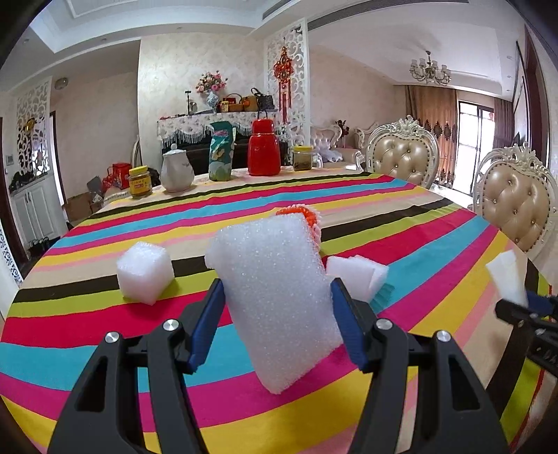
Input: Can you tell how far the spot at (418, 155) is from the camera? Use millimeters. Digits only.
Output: 1054
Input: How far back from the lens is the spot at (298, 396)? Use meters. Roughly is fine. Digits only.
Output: 0.14
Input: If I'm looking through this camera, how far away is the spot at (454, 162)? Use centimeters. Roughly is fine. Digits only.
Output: 358
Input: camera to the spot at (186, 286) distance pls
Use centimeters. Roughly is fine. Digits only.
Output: 27
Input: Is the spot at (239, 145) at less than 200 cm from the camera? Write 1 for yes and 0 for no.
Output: 0
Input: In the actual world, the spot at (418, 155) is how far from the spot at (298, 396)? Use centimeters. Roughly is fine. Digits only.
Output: 137
